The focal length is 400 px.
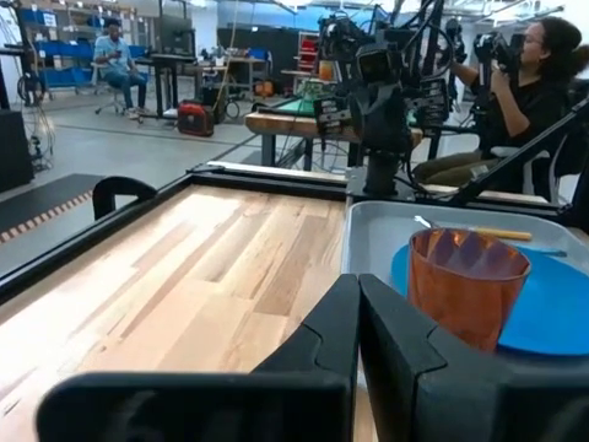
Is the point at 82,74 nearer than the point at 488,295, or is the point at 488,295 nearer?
the point at 488,295

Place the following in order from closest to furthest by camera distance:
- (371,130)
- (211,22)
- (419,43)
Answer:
(371,130)
(419,43)
(211,22)

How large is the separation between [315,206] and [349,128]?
0.174 m

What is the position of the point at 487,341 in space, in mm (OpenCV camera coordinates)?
(149, 93, 293)

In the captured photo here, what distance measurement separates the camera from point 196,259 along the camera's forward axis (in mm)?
521

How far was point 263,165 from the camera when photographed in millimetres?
1942

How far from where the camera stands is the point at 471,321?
0.282 m

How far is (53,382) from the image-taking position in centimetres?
32.4

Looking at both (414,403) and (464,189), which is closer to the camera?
(414,403)

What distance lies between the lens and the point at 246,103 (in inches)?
213.01

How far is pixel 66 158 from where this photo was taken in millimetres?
3994

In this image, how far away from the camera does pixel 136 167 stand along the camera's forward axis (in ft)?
12.403

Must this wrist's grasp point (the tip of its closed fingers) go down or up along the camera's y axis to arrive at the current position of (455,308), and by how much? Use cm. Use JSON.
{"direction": "down", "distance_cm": 4.4}

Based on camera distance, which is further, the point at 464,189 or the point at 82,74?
the point at 82,74

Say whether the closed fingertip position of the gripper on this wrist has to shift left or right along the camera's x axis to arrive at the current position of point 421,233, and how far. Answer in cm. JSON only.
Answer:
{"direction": "right", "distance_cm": 9.0}

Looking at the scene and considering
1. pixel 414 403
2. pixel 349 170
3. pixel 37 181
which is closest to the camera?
pixel 414 403

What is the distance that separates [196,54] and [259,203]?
16.104 ft

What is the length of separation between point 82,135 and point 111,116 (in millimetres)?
989

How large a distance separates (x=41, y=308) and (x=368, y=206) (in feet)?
1.552

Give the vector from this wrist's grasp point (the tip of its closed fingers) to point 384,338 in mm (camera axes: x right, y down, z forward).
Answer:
(-1, 2, -34)

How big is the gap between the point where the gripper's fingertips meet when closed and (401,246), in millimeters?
483

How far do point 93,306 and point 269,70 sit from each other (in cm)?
496.6

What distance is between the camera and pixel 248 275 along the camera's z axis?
48.9cm

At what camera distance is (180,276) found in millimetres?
481

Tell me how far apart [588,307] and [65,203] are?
3207 mm

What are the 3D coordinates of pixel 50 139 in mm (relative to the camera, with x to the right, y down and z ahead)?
(-2542, -854, 4339)

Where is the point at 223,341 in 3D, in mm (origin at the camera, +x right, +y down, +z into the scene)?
(-65, 113, 374)
